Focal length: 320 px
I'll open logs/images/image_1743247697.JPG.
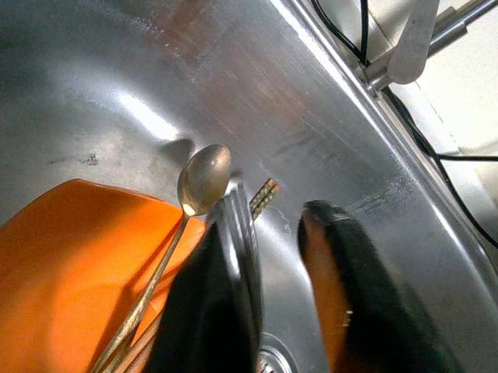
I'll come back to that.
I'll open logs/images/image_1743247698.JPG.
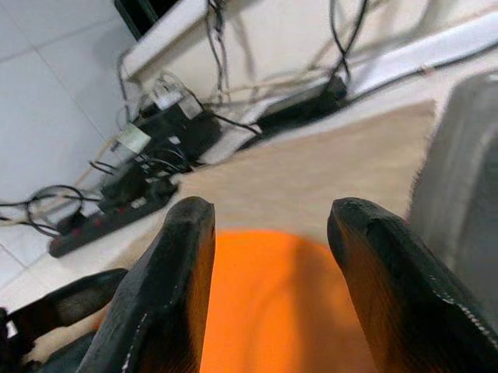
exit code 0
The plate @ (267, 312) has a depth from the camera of 7 inches.
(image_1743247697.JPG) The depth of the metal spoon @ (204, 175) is 10 inches.
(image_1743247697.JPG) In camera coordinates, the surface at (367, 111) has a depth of 11 inches.
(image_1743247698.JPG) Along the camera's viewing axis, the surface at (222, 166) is 18 inches out.
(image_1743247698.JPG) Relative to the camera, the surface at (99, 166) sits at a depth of 27 inches.
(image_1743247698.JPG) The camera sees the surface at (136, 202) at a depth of 19 inches.
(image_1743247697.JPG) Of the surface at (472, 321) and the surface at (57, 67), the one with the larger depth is the surface at (472, 321).
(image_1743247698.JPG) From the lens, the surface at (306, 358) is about 5 inches away.
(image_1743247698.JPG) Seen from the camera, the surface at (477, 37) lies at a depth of 13 inches.
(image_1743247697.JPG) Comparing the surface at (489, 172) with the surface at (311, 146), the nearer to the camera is the surface at (311, 146).
